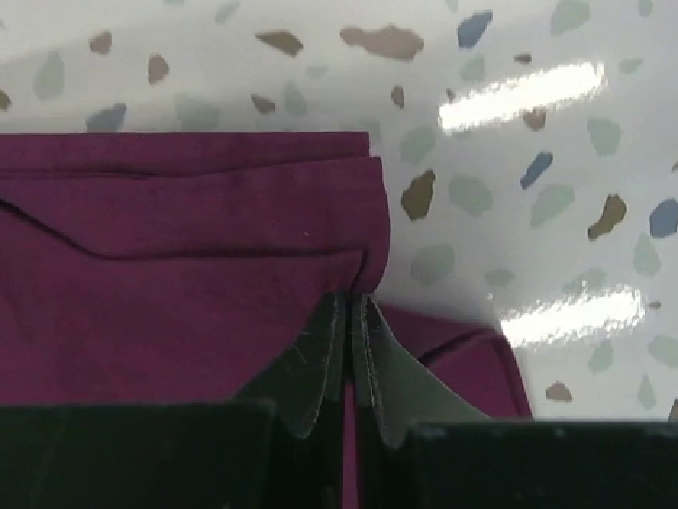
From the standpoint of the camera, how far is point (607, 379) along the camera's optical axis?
232mm

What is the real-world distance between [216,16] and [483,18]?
0.330 ft

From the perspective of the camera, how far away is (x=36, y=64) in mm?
227

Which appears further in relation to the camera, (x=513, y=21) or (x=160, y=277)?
(x=160, y=277)

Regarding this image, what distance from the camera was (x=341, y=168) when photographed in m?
0.22

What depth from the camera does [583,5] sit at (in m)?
0.20

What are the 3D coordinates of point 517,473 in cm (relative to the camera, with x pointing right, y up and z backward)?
(1.0, -1.2, -3.1)

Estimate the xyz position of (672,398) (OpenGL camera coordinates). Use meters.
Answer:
(0.138, -0.059, -0.231)

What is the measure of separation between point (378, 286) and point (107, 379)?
12.2cm

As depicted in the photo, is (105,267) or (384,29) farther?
(105,267)

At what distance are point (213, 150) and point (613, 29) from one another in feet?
0.51

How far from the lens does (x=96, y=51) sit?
22.3 centimetres

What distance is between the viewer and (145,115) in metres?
0.23

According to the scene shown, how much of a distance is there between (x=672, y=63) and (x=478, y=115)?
73mm

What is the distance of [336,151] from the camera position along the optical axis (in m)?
0.22

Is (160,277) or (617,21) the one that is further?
(160,277)

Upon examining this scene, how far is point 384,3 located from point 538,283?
0.12m

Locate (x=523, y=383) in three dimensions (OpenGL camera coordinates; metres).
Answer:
(0.077, -0.053, -0.235)

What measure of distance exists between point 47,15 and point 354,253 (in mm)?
152

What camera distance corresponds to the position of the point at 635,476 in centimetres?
3.1

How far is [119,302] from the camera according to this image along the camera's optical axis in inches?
9.31
